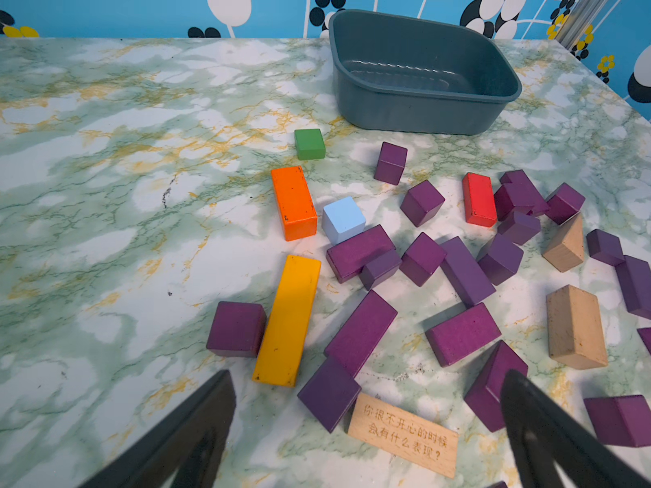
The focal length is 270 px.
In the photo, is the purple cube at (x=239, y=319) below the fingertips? No.
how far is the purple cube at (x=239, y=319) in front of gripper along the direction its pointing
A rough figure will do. Close to 8 centimeters.
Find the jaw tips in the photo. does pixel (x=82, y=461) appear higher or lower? Pixel (x=82, y=461) is lower in the photo.
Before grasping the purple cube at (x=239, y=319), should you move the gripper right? no
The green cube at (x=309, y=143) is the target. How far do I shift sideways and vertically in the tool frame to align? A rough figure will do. In gripper coordinates, pointing the fingers straight at the green cube at (x=309, y=143) calls for a shift of 6 centimeters left and 3 centimeters up.
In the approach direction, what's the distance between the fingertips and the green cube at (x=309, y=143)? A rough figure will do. I'd say 25 centimeters.
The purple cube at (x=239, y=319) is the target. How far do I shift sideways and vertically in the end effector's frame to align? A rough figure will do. Move the gripper 8 centimeters left and 5 centimeters down.
